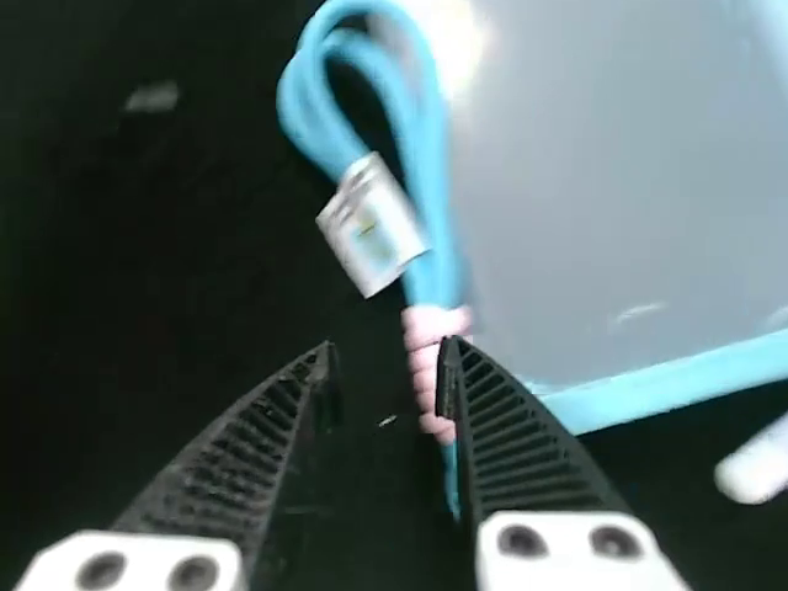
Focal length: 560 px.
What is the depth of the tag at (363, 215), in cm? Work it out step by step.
Actual span ≈ 3.1 cm
Edges: (342, 183), (402, 273)
Apparent span = √((402 - 342)² + (273 - 183)²) = 108 px
Distance = focal length · actual span / apparent span = 560 · 3.1 / 108 = 16.1 cm
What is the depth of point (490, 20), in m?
0.177
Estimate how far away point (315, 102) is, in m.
0.159
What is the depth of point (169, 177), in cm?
17.5
